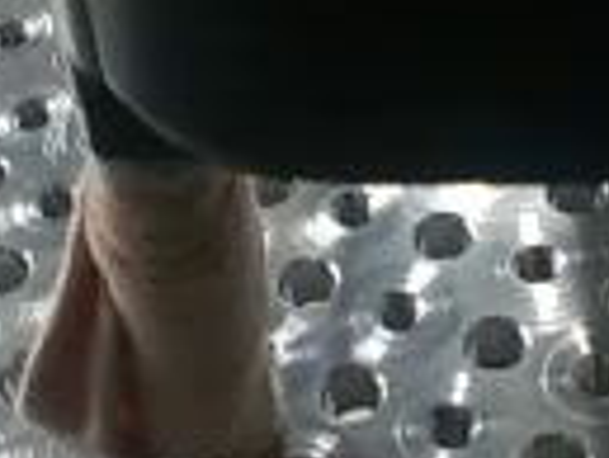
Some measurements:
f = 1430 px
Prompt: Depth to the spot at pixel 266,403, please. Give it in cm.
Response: 16.3 cm

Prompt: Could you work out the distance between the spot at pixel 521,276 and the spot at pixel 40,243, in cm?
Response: 7.0 cm

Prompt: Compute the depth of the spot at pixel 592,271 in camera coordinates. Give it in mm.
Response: 190 mm

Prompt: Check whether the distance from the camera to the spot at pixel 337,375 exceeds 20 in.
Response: nope

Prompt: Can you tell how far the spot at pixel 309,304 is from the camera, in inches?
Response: 7.7 in

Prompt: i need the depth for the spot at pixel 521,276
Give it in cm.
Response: 19.1 cm

